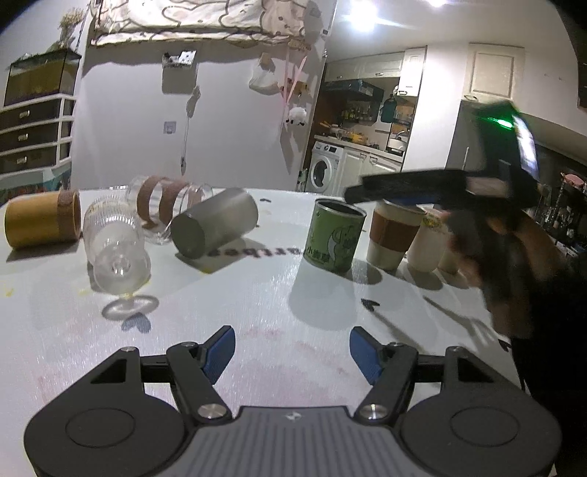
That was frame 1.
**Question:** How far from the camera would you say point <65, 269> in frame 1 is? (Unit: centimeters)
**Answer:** 24.4

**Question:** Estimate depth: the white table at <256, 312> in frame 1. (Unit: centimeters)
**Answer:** 26.4

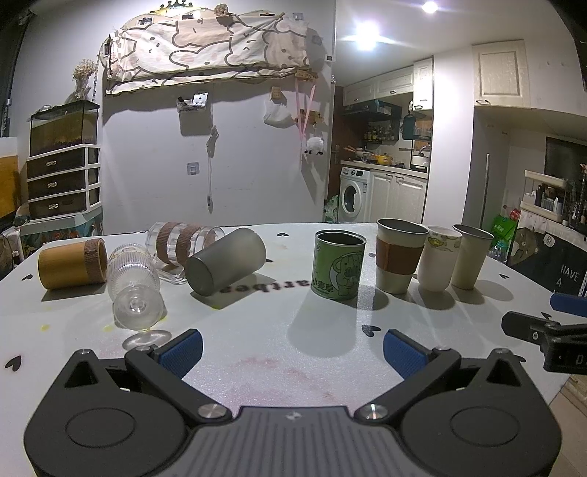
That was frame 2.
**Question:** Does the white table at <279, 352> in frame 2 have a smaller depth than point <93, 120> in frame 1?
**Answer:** Yes.

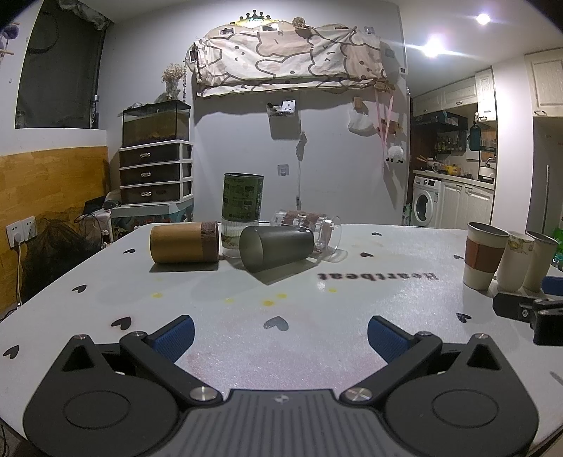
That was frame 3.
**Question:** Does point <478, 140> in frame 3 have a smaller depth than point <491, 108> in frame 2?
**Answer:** No.

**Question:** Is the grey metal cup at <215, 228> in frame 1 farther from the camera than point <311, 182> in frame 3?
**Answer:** No.

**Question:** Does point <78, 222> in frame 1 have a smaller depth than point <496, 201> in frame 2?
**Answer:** Yes.

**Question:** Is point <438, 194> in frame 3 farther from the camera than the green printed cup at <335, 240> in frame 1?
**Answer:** Yes.

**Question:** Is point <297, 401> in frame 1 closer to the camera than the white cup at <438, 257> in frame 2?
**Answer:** Yes.

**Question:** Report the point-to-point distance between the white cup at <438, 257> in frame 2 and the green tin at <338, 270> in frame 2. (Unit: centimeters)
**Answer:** 16.7

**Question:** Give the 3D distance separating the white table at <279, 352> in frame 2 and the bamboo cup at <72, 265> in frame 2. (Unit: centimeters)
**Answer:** 34.1

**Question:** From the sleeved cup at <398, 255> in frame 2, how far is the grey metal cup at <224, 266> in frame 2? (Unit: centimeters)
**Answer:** 24.4

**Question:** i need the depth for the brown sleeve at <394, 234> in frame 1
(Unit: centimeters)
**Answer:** 37.3

